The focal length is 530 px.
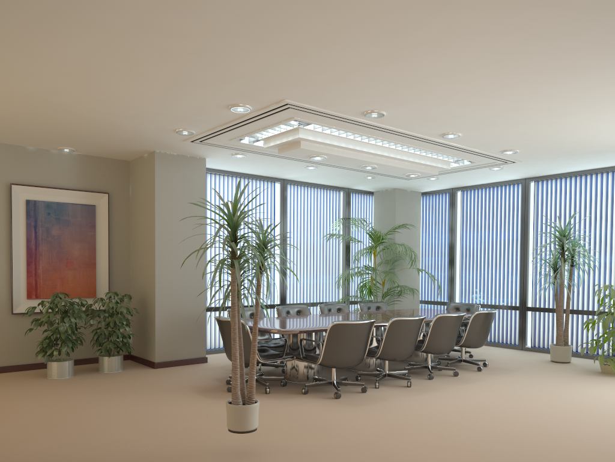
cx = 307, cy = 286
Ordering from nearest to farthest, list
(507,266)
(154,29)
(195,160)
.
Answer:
(154,29) → (195,160) → (507,266)

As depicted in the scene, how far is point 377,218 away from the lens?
1093 centimetres

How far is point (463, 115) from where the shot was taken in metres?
5.60

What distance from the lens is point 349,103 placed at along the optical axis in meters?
5.23

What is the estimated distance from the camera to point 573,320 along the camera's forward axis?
889cm

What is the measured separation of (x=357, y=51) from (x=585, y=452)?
353cm

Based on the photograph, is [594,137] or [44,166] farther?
[44,166]

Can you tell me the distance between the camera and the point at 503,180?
960cm

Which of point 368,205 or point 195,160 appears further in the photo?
point 368,205

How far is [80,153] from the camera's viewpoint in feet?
24.8

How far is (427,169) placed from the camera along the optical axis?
787 cm

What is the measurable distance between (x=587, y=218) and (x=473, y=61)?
18.3 feet

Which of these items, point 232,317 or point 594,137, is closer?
point 232,317

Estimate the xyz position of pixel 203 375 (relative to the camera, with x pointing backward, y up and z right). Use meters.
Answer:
(-6.99, -1.16, -1.37)

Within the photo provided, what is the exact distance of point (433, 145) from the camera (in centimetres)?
690

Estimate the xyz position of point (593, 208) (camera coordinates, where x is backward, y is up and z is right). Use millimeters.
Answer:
(-8577, 1277, 4625)

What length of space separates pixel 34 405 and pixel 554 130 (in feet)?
21.2

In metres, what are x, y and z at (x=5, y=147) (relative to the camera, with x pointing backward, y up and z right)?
(-7.01, 1.85, -4.00)

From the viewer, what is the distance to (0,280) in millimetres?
7021

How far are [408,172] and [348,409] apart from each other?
405 cm

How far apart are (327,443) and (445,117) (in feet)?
11.9

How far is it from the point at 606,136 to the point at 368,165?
293 centimetres

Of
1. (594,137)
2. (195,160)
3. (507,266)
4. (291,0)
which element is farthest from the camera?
(507,266)
